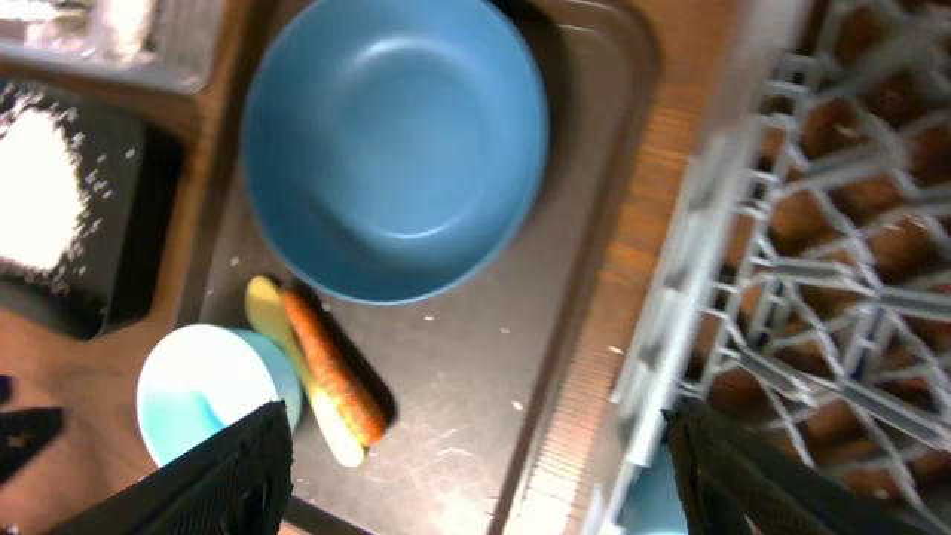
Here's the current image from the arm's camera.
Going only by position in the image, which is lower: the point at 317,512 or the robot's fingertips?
The point at 317,512.
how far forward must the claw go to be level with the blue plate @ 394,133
About 27.8 cm.
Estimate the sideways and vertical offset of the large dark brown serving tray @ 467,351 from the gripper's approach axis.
Left by 0.4 cm / down by 12.2 cm.
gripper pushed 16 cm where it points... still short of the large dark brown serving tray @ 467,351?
Yes.
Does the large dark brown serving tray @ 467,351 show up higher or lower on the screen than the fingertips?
Higher.
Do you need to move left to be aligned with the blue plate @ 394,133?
Yes.
